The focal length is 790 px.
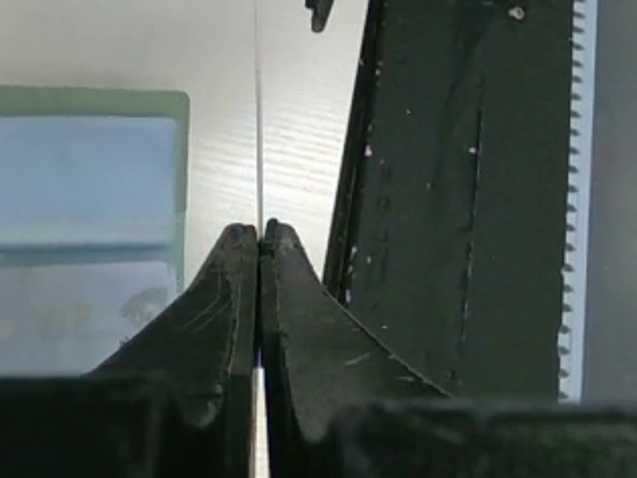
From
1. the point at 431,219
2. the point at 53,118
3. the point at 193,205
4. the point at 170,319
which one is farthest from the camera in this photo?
the point at 431,219

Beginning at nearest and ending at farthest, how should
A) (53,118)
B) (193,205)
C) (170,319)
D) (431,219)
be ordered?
1. (170,319)
2. (53,118)
3. (193,205)
4. (431,219)

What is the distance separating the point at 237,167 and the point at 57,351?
0.125m

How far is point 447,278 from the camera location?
41.7 centimetres

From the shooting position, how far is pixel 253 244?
13.2 cm

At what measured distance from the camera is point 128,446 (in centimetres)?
3.5

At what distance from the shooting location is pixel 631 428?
0.035m

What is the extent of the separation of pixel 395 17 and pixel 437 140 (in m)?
0.075

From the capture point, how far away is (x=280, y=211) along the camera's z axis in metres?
0.409

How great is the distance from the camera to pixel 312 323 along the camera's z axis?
0.098m

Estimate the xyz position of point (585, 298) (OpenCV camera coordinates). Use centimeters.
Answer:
(14.0, 3.0, 43.4)

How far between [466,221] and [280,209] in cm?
9.9

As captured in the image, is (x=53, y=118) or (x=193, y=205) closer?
(x=53, y=118)

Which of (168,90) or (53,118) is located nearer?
(53,118)

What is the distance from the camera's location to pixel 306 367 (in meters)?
0.084

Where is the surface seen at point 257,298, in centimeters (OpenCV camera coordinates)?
(-0.8, 0.8, 10.7)

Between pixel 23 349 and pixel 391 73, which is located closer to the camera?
pixel 23 349

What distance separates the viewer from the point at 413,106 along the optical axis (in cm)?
43.1

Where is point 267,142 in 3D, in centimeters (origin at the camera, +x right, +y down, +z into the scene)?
(-2.7, -5.0, 41.0)

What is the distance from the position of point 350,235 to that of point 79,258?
5.35 inches

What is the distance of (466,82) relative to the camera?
1.445ft

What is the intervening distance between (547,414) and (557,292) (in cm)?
41.0
